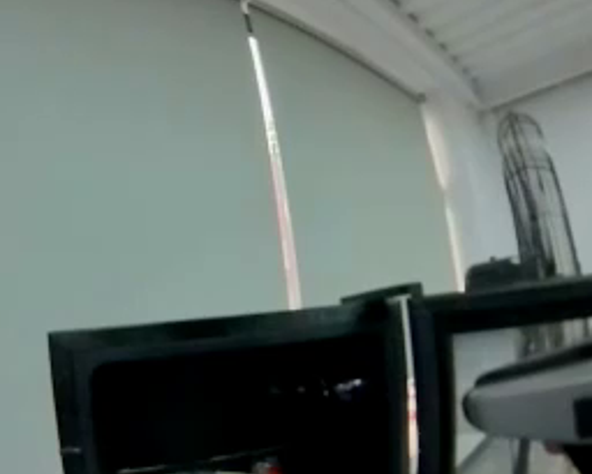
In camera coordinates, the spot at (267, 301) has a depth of 1.169 m.
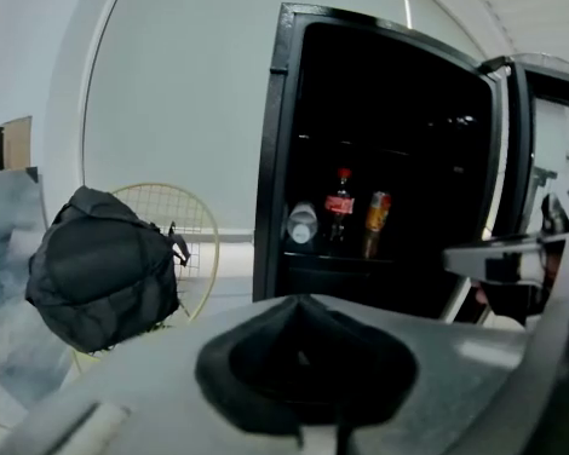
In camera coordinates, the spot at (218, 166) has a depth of 0.729 m.
